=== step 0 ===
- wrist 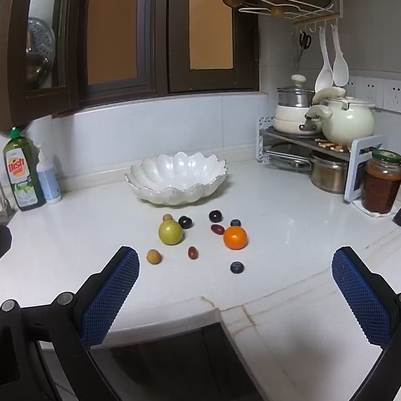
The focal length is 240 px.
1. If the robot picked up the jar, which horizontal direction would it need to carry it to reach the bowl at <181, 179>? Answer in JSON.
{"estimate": "left"}
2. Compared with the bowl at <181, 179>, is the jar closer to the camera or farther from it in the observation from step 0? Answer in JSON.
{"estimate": "closer"}
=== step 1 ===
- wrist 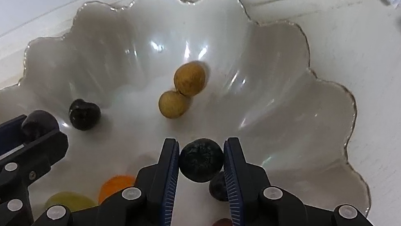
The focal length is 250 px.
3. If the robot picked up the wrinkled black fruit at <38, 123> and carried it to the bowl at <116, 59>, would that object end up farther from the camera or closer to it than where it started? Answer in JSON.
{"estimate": "farther"}
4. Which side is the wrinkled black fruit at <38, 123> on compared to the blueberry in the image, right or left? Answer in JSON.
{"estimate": "left"}
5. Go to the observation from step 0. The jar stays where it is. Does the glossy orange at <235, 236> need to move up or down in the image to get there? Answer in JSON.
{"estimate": "up"}
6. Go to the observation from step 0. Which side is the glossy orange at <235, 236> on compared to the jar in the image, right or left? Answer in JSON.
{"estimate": "left"}
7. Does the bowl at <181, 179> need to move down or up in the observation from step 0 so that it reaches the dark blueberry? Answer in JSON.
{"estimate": "down"}
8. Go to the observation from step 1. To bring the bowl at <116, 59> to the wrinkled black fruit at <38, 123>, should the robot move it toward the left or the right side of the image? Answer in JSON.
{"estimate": "left"}
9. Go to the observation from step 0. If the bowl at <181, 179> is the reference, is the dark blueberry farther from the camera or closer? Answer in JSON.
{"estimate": "closer"}
